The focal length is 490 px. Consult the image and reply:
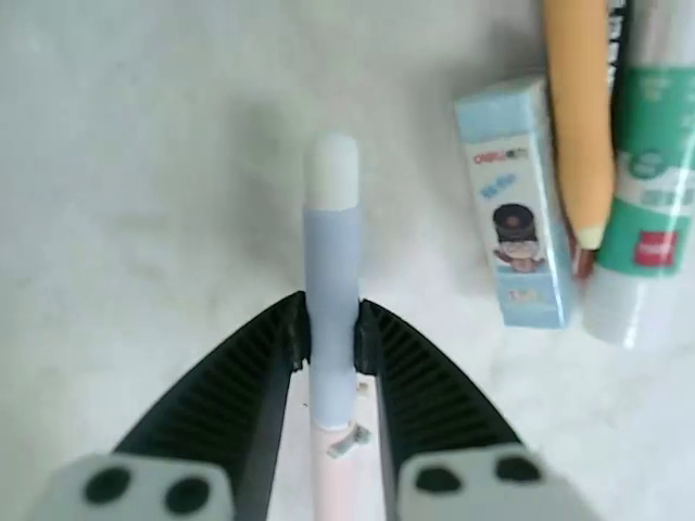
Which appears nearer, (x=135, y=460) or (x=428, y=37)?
(x=135, y=460)

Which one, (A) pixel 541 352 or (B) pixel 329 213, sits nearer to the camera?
(B) pixel 329 213

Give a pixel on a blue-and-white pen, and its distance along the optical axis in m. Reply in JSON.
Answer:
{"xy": [332, 262], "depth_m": 0.128}

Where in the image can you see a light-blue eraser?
(515,206)

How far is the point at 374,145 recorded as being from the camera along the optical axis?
0.161 meters

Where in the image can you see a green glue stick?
(653, 163)

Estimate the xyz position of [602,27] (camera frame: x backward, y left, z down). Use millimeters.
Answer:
(-129, -64, -61)

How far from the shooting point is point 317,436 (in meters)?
0.147

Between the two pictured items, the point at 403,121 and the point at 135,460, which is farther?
the point at 403,121

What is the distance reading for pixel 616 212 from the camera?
15.3 cm

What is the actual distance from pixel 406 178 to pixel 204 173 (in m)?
0.067

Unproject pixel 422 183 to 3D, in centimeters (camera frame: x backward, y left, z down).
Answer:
(-16.7, -2.2, -2.6)

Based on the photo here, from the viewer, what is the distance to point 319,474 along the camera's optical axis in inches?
5.99

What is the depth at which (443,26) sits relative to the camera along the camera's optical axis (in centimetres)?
14.8

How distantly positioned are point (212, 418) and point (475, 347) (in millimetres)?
125

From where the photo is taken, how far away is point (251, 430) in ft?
0.309

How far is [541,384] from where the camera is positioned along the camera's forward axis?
20.4 centimetres

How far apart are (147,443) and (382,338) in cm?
5.8

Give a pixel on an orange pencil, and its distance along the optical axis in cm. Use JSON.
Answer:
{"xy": [575, 107], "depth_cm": 13.8}

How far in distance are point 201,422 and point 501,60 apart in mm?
134

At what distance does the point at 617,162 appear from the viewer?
0.148m
